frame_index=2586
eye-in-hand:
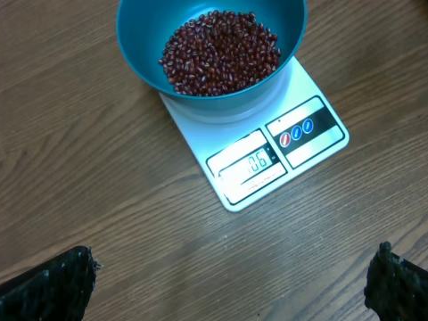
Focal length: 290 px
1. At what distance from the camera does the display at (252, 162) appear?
About 30.0 centimetres.
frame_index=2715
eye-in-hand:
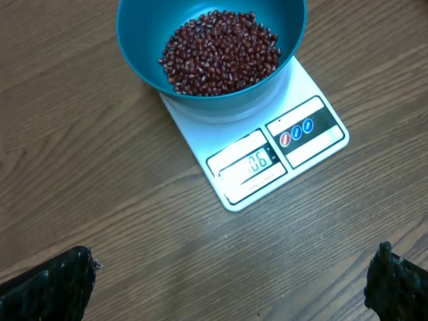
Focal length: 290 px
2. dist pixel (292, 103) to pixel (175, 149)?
About 14.0 centimetres.
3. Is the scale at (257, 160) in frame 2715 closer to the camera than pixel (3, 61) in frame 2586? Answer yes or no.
Yes.
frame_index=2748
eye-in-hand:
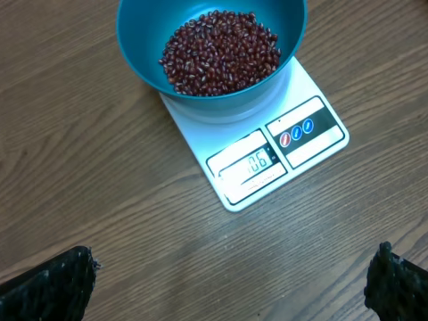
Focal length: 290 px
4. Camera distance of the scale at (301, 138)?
About 30.0 centimetres.
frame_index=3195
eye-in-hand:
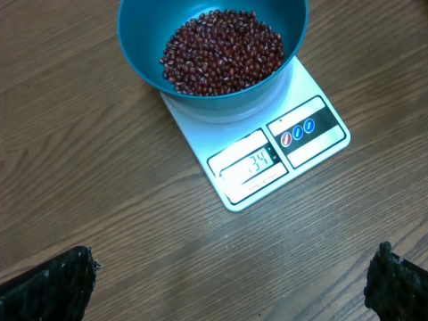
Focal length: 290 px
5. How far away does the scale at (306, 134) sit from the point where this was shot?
About 30.1 centimetres.
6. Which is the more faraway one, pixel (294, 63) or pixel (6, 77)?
Pixel (6, 77).
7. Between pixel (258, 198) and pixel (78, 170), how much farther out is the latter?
About 5.2 centimetres.
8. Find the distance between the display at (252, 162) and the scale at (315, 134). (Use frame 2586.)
About 7.3 centimetres.
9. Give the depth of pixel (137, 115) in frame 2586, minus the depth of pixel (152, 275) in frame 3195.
5.0 centimetres.
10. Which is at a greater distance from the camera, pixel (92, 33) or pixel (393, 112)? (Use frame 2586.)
Pixel (92, 33).
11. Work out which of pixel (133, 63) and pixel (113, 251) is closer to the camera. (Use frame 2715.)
Pixel (133, 63).
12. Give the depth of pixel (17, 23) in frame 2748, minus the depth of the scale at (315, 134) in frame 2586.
11.8 centimetres.
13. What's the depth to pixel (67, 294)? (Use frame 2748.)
About 8.4 centimetres.
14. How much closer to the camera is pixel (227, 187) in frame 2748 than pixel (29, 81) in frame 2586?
9.1 centimetres.
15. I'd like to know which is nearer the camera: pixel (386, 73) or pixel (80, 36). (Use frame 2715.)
Pixel (386, 73).
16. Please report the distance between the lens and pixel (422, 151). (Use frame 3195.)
About 29.6 centimetres.
